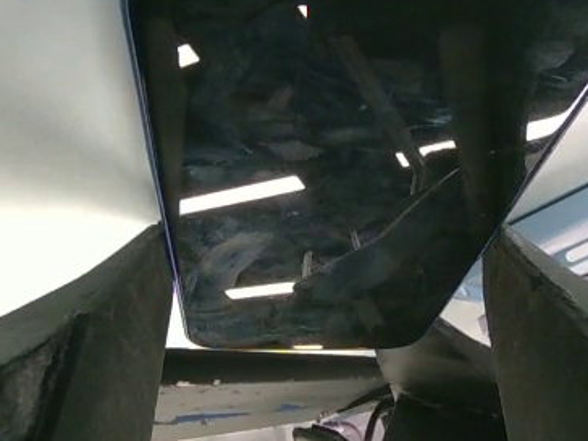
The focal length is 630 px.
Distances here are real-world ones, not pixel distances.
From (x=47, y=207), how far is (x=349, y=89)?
0.075 m

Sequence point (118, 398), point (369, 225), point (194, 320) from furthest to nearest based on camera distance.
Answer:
point (194, 320), point (369, 225), point (118, 398)

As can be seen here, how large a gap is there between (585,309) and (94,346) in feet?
0.240

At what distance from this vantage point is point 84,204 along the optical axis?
14.0 centimetres

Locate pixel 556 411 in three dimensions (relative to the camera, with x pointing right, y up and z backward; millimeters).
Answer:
(41, -30, -99)

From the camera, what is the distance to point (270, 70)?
9.1 centimetres

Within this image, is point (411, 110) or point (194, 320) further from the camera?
point (194, 320)

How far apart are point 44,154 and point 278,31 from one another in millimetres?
57

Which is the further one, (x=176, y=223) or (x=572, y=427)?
(x=176, y=223)

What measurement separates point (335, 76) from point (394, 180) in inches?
1.26

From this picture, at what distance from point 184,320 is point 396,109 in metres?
0.097

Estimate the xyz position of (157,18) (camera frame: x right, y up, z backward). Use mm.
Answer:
(-18, 26, -82)

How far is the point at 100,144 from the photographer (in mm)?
121

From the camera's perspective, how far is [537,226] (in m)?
0.234

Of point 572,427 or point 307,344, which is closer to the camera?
point 572,427

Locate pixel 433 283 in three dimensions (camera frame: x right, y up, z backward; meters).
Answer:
(0.036, -0.016, -0.161)

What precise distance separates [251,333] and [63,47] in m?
0.111

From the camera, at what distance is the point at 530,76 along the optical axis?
9.5 cm

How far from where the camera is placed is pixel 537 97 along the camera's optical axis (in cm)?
9.9

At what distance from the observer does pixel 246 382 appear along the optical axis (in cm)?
37.7

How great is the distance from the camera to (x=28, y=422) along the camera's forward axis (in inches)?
3.14

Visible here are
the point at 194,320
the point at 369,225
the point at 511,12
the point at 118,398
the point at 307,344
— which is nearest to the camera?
the point at 511,12

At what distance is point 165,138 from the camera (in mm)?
104
